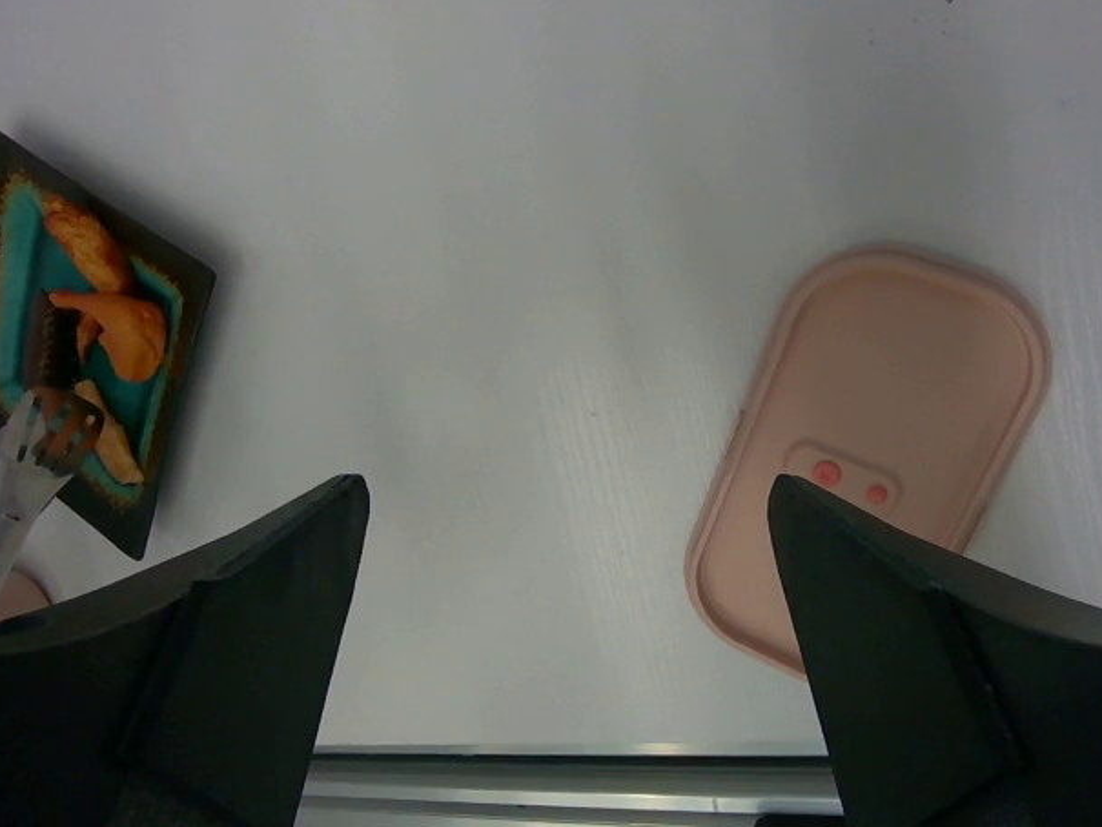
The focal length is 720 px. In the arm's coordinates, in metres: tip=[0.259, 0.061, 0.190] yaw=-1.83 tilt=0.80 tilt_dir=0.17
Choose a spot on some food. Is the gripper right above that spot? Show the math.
Food: pixel (115, 454)
Spot straight below the gripper: (731, 381)
Offset right in the picture ≈ -0.380 m
Offset up in the picture ≈ -0.060 m
Picture right, in the arm's axes = (cos(yaw), sin(yaw)) = (cos(-1.83), sin(-1.83)) = (-0.256, -0.967)
Picture up, in the arm's axes = (-sin(yaw), cos(yaw)) = (0.967, -0.256)
Move = offset right × picture right + offset up × picture up = -0.380 × (-0.256, -0.967) + (-0.060) × (0.967, -0.256) = (0.039, 0.383) m
Goal = tip + move = (0.259, 0.061) + (0.039, 0.383) = (0.298, 0.444) m
Length of the move = √(0.039² + 0.383²) = 0.385 m
Lined up (within 0.02 m)? 0.385 ≥ 0.02, so no
